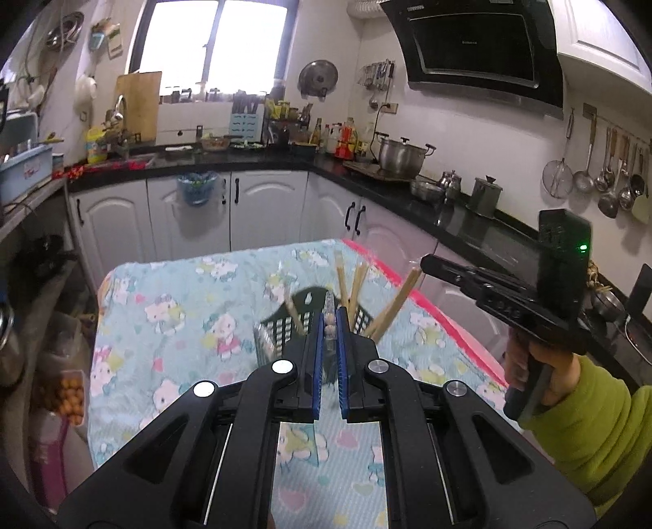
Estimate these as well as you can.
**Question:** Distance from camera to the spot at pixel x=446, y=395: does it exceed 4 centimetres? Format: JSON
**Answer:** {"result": true}

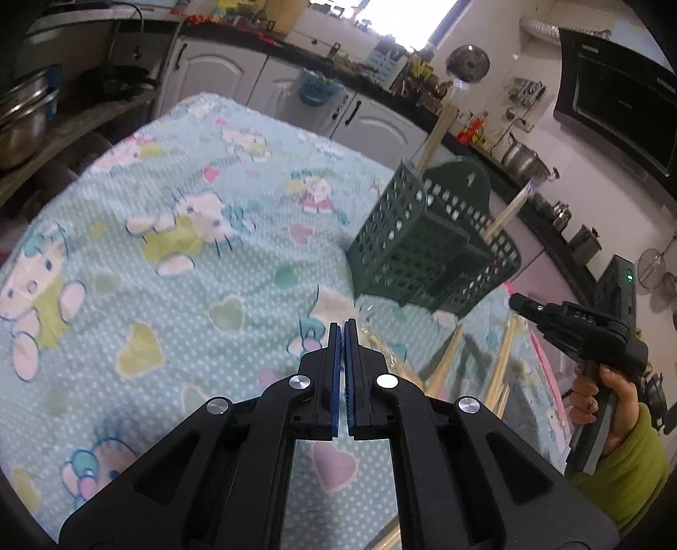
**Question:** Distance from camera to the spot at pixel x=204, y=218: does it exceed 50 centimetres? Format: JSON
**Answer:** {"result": false}

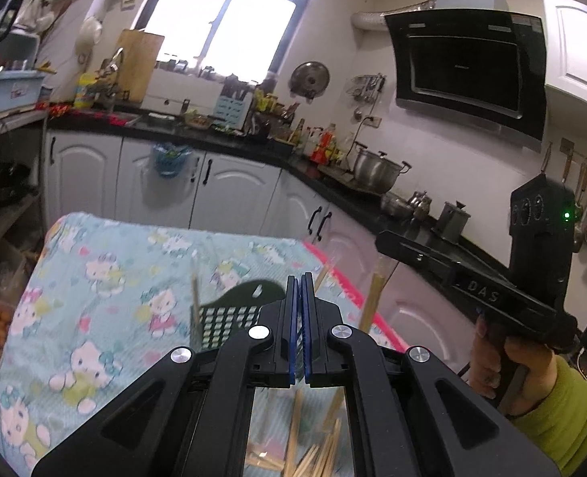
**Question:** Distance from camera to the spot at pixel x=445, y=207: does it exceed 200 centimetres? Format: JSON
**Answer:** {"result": false}

